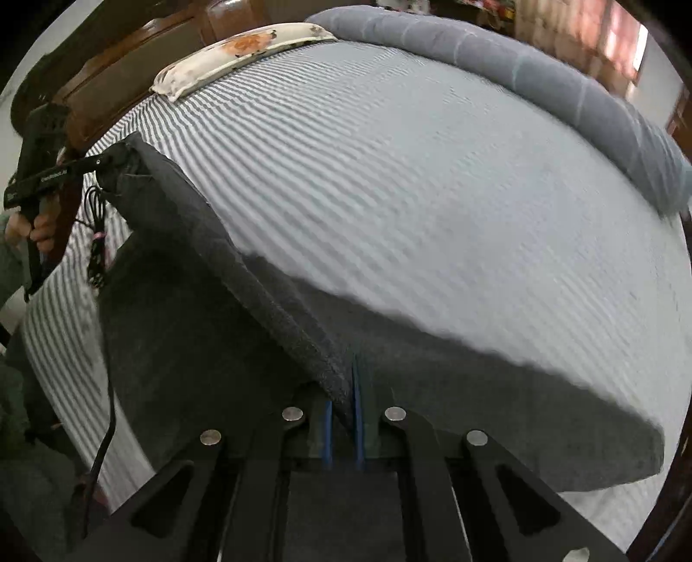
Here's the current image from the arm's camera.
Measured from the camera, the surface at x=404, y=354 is 21 centimetres away.
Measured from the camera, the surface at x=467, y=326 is 22 centimetres away.
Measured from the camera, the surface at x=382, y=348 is 21 centimetres away.
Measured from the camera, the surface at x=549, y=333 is 21 centimetres away.
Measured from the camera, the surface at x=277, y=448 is 6 centimetres away.
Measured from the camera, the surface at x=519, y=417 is 18 centimetres away.
